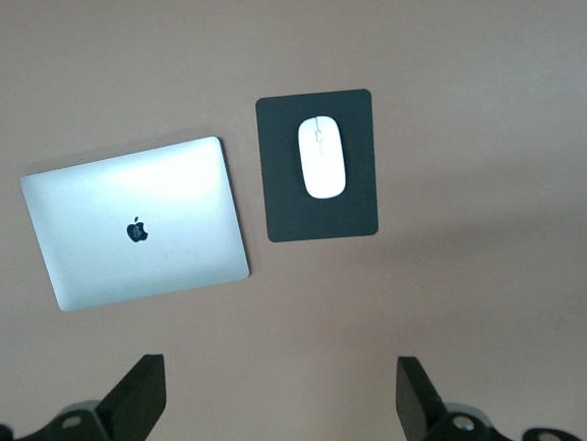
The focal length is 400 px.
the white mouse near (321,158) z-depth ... 54.9cm.
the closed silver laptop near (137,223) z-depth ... 58.8cm.
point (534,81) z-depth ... 54.0cm.
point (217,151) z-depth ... 56.6cm.
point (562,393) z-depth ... 60.3cm.
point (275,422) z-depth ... 63.3cm.
